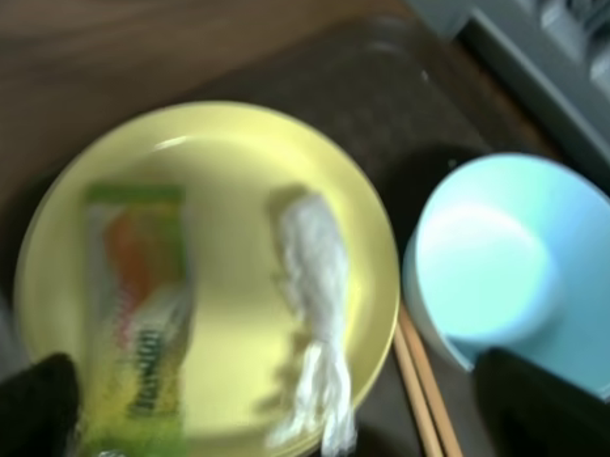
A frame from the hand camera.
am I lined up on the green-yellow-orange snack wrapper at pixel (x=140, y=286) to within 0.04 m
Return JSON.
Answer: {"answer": false}
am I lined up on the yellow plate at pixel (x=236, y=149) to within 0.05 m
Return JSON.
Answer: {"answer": true}
